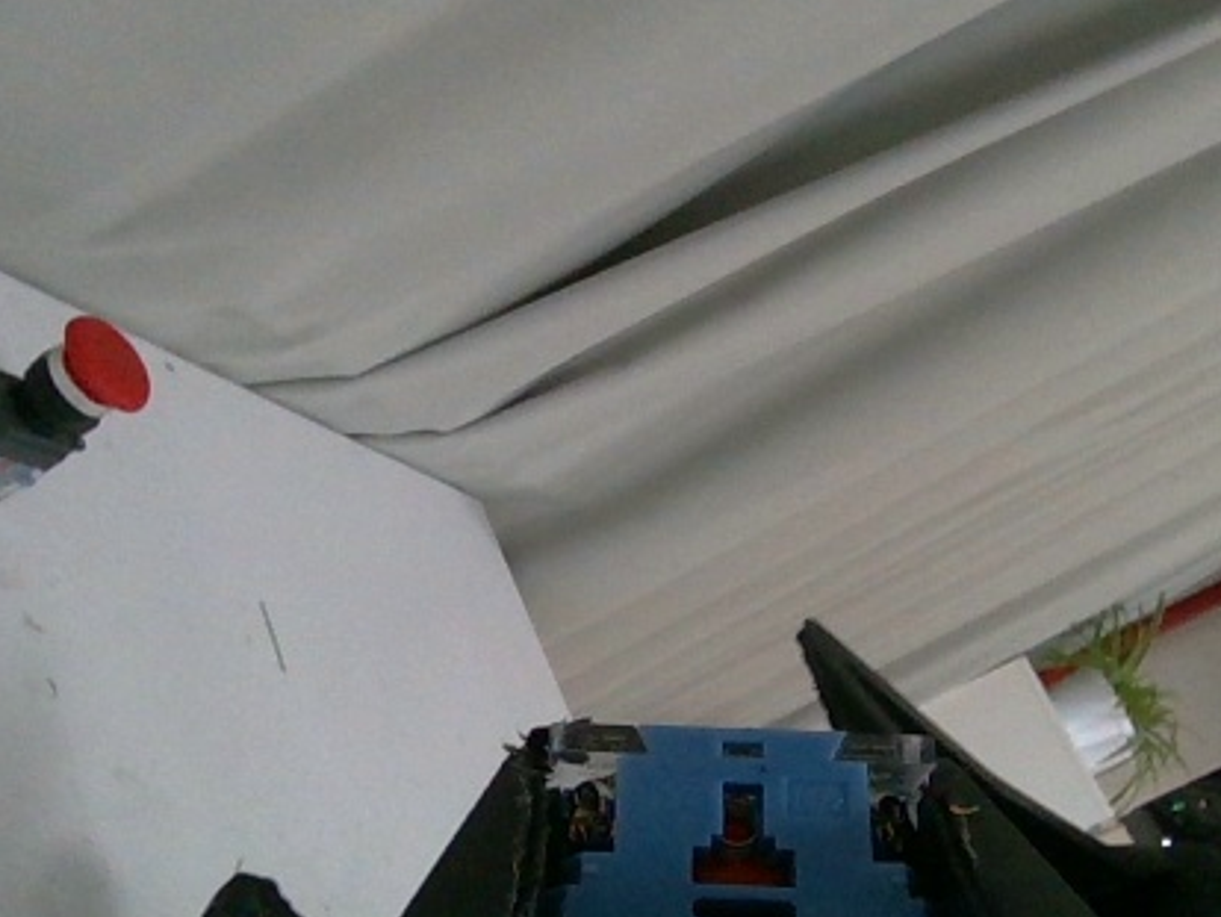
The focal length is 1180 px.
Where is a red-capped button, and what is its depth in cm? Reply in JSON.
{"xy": [107, 367], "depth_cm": 40.7}
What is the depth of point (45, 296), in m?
0.527
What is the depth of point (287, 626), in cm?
58.8
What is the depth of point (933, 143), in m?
0.637
